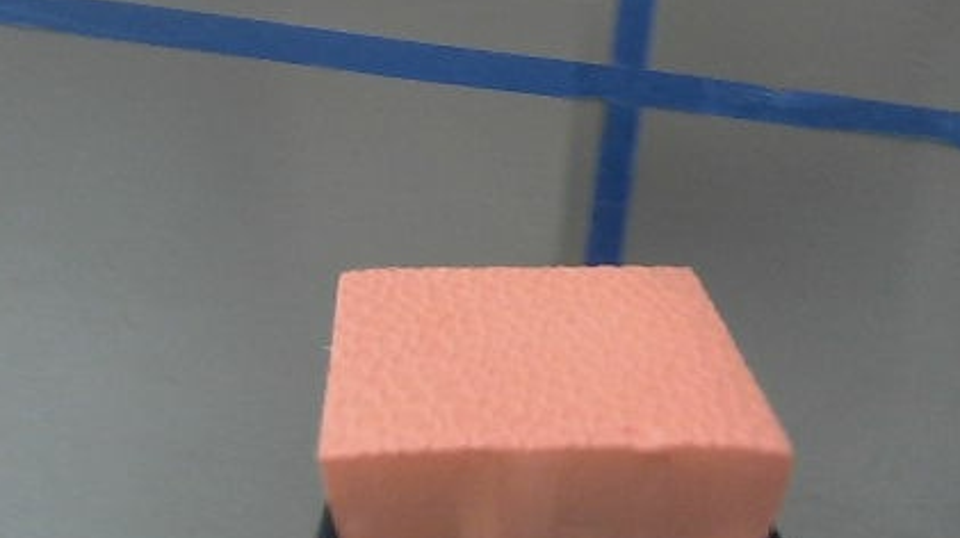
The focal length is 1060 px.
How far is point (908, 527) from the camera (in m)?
0.287
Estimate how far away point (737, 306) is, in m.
0.282
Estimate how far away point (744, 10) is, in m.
0.280
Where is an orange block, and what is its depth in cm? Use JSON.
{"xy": [555, 450], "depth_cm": 13.5}
